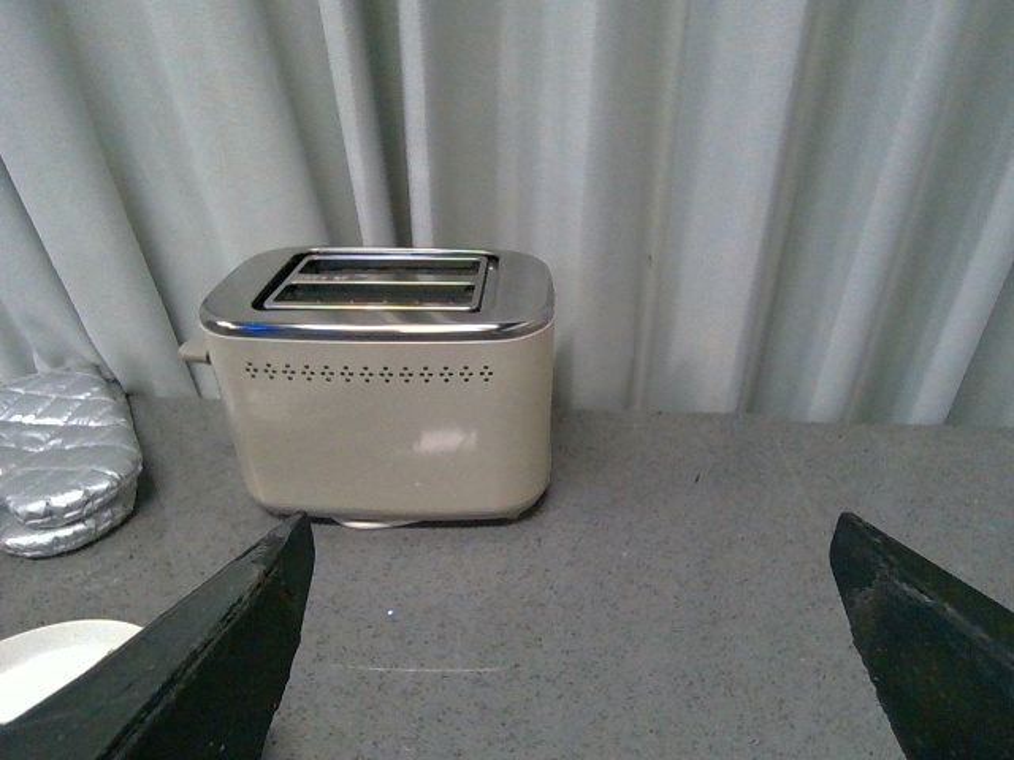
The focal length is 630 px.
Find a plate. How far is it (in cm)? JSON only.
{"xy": [43, 657], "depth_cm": 39.3}
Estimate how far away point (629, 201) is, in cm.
58.6
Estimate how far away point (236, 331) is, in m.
0.415
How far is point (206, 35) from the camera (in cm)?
48.7
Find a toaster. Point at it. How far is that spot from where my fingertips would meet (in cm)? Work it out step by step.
Where the fingertips would meet: pixel (557, 529), depth ≈ 10.0 cm
Toaster: pixel (385, 372), depth ≈ 42.2 cm
Ahead = object depth - fingertip depth = 42.2 - 10.0 = 32.2 cm
Right of the fingertips ≈ -8.9 cm
Down from the fingertips ≈ -3.3 cm
Distance = sqrt(ahead^2 + right^2 + down^2) = sqrt(32.2^2 + (-8.9)^2 + (-3.3)^2) = 33.6 cm
